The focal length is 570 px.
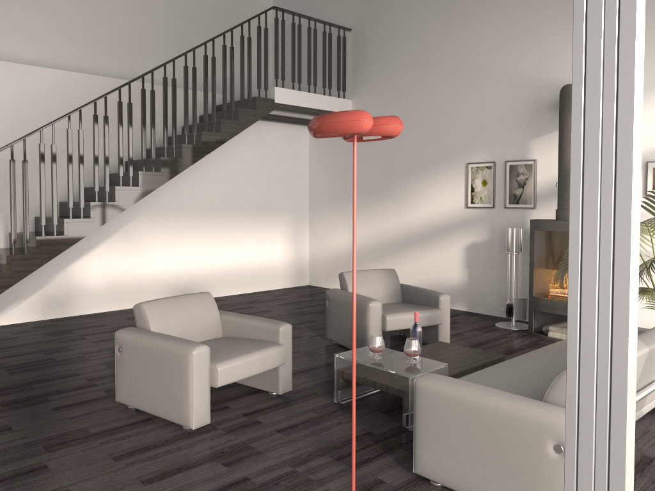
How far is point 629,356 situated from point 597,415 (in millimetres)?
180

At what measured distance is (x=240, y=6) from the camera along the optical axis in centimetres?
973

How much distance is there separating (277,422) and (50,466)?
1.32 metres

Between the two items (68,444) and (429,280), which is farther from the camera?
(429,280)

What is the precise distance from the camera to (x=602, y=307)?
4.64 ft

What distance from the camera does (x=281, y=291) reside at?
8984 millimetres

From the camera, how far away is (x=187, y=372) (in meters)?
3.46

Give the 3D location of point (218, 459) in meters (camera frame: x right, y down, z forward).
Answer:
(-0.60, 1.30, 3.14)

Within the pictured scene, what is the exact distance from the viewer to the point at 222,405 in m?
3.97

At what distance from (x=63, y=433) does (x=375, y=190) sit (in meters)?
5.82

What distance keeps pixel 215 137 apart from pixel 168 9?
2.98 m

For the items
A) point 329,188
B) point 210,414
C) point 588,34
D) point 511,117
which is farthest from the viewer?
point 329,188

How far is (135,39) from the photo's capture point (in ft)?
27.8

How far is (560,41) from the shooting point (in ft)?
21.0

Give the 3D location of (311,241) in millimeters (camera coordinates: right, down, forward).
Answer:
(-276, 301, 9585)

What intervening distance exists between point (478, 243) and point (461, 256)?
0.32 m

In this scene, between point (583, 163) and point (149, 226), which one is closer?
point (583, 163)

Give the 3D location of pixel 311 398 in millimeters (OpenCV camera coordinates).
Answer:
(-118, 1268, 4104)

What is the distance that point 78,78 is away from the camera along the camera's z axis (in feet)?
22.9

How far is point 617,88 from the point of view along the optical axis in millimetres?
1385

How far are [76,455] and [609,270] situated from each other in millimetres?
3000

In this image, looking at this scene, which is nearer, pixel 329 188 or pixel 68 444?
pixel 68 444

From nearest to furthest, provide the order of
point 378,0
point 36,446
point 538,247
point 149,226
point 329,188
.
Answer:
point 36,446, point 538,247, point 149,226, point 378,0, point 329,188
